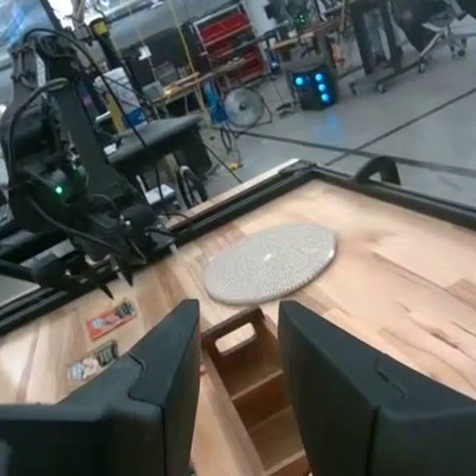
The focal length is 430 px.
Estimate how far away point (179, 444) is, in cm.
7.4
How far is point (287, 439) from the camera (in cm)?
34.3
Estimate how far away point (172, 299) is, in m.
0.639
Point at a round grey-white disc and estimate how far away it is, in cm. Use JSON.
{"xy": [271, 263], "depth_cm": 60.2}
